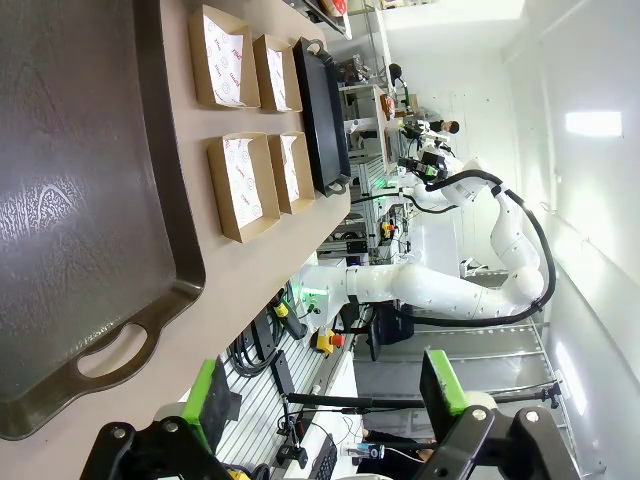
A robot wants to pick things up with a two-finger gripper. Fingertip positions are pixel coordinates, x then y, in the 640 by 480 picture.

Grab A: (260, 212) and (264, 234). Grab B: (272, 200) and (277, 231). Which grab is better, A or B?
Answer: A

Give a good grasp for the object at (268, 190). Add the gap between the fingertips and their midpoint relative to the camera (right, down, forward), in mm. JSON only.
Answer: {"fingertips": [[255, 209], [262, 242]], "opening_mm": 54, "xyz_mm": [-95, -29, 562]}

